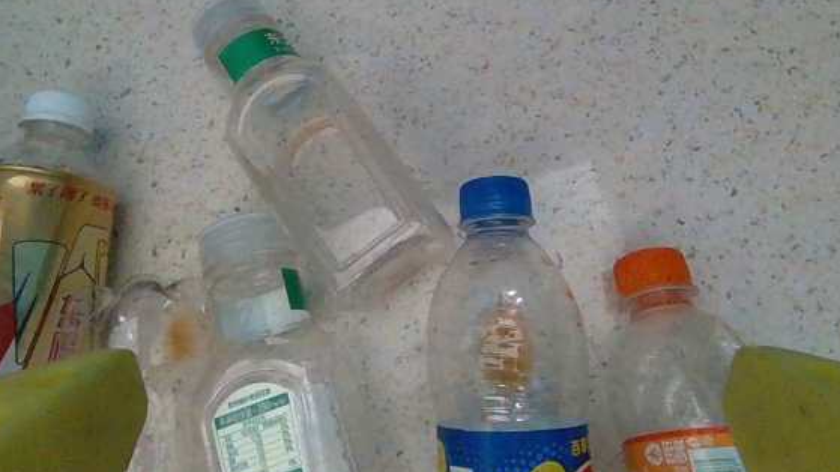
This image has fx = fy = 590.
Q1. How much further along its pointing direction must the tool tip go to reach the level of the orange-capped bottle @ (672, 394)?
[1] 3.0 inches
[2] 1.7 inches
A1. 1

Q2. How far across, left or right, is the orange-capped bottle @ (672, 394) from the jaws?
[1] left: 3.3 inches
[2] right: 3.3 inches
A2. 2

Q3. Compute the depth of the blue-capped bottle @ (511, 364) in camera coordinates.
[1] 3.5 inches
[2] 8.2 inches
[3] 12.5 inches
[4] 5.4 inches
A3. 2

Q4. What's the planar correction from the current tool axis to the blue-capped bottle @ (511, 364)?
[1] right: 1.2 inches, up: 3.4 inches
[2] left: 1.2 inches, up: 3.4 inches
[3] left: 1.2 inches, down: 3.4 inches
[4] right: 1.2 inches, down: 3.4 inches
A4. 4

